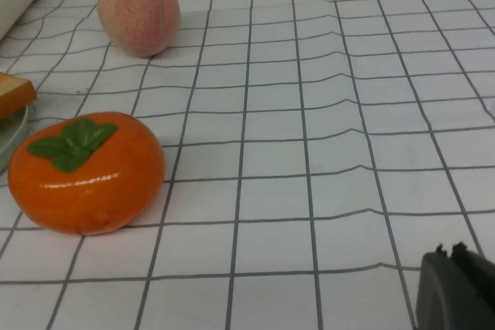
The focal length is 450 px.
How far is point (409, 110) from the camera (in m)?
0.352
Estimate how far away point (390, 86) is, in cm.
37.8
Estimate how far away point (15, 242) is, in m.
0.284
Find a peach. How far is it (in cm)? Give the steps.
Location: (137, 10)
Edges: (100, 22), (179, 22)
Apparent span = 179 - 100 = 79 px
Physical span ≈ 7.1 cm
Depth = focal length · physical span / apparent span = 450 · 7.1 / 79 = 40.4 cm
